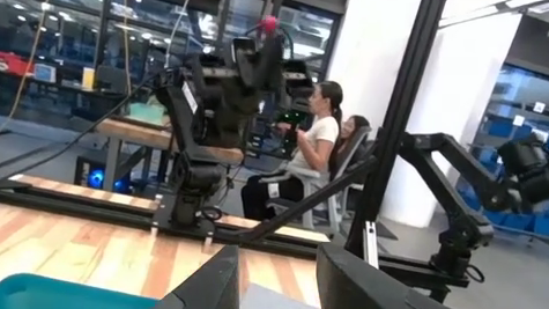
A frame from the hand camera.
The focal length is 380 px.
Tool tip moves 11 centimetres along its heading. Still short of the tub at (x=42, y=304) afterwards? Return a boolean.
true
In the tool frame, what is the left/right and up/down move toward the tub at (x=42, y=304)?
left: 22.3 centimetres, then down: 18.9 centimetres
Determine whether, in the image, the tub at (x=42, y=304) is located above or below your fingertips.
below
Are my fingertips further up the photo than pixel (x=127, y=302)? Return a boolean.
true
